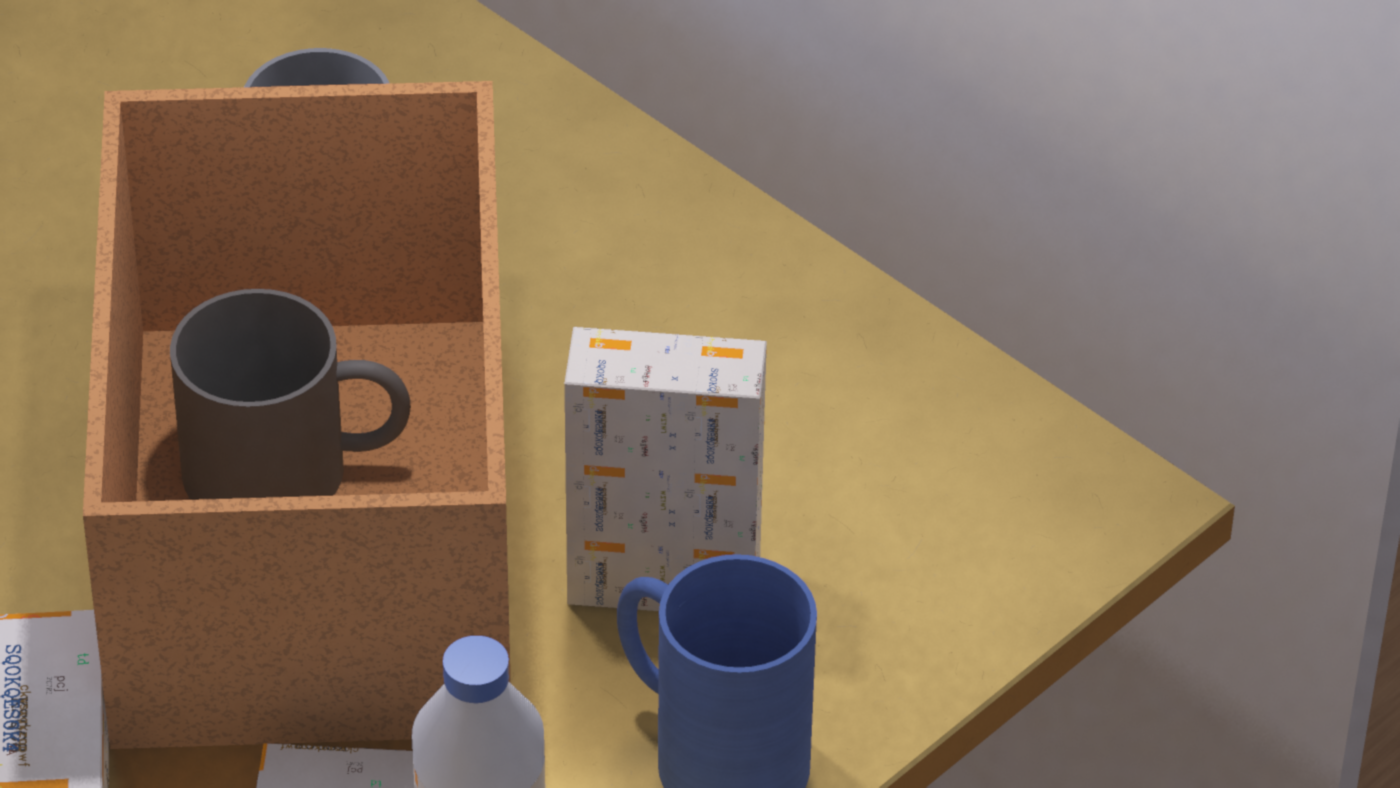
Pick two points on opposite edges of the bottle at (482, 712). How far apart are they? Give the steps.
Actual size ~ 5.5 cm
Opposite edges: (419, 712), (538, 712)
Size in the image = 538 - 419 = 119 px
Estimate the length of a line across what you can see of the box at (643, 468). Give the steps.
Actual size ~ 9.9 cm
Opposite edges: (565, 466), (762, 472)
Size in the image = sqrt((762 - 565)**2 + (472 - 466)**2) = 197 px
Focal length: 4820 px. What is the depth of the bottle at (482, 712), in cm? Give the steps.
Depth = focal length * actual size / size in the image = 4820 * 5.5 / 119 = 222.8 cm
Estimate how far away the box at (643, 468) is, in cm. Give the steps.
Depth = focal length * actual size / size in the image = 4820 * 9.9 / 197 = 242.2 cm
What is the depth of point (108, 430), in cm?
234.2
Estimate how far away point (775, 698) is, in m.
2.309
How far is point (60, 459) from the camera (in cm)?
253.8
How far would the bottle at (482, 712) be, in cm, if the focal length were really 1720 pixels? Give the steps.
Depth = focal length * actual size / size in the image = 1720 * 5.5 / 119 = 79.5 cm
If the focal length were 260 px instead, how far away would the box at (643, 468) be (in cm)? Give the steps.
Depth = focal length * actual size / size in the image = 260 * 9.9 / 197 = 13.1 cm
